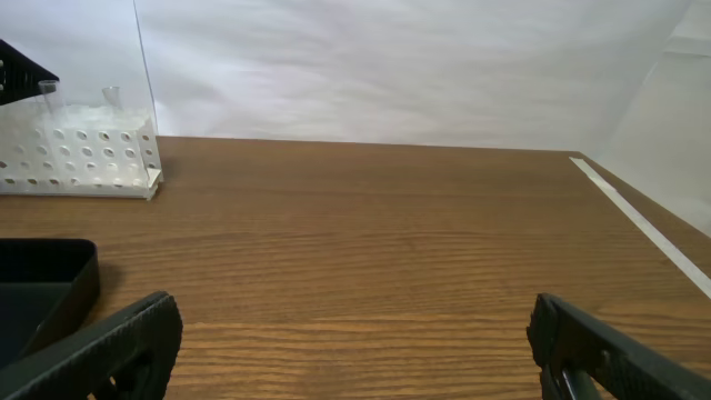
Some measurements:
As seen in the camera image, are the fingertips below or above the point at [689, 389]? Above
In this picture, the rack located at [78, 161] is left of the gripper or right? Left
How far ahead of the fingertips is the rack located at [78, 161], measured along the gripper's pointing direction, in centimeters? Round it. Roughly 30 cm
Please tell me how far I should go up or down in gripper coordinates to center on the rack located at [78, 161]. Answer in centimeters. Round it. Down by 8 cm
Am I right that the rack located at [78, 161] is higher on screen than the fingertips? Yes
